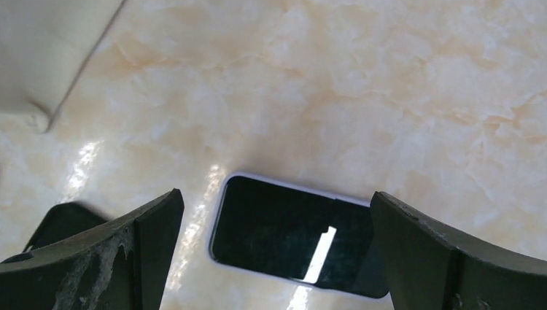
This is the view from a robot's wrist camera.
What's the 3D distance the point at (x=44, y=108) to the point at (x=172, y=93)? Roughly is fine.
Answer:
Close to 0.10 m.
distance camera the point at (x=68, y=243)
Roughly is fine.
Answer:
Maybe 0.09 m.
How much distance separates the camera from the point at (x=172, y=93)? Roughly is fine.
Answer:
0.26 m.
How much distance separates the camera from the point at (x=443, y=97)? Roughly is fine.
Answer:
Depth: 0.26 m.
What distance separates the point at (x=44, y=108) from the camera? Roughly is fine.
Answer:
About 0.25 m.
